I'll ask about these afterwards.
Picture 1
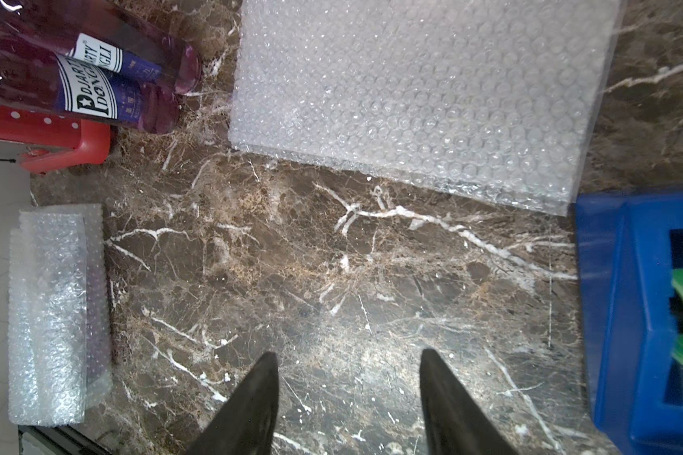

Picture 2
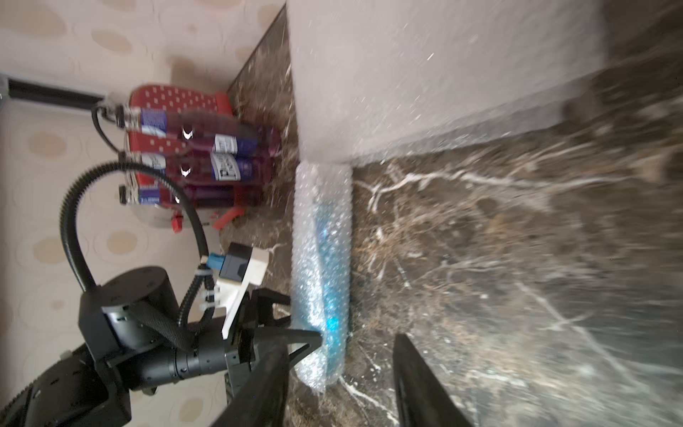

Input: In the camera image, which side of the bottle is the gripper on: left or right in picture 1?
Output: right
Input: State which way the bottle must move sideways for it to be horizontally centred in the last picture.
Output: right
